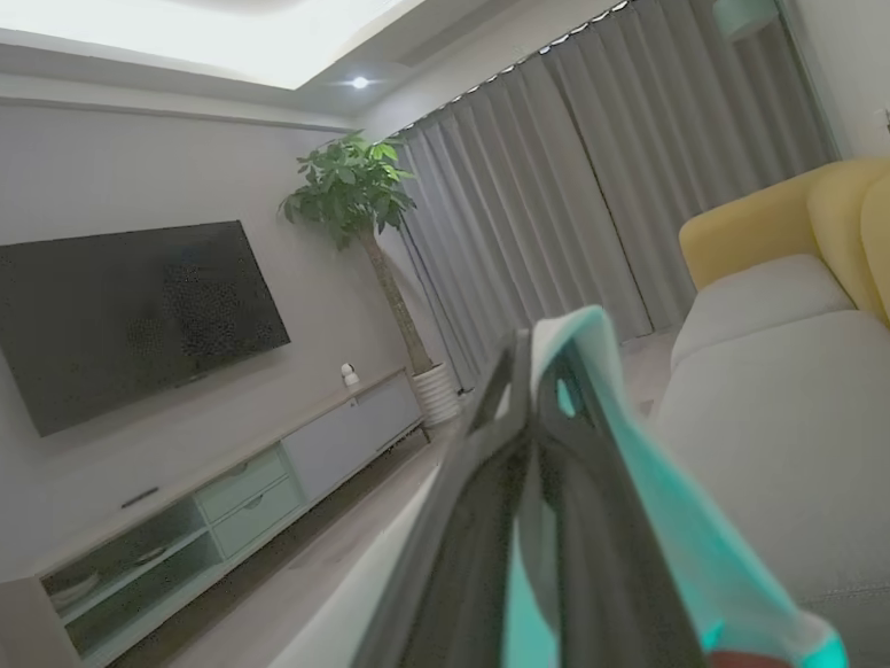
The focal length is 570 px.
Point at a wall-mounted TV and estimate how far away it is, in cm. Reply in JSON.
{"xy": [127, 316], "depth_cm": 241.7}
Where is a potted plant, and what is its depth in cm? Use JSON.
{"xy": [346, 185], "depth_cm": 356.4}
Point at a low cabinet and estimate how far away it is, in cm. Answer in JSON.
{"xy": [255, 510], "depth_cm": 232.5}
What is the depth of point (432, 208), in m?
4.375
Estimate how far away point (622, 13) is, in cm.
366.5
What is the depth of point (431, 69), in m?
4.139
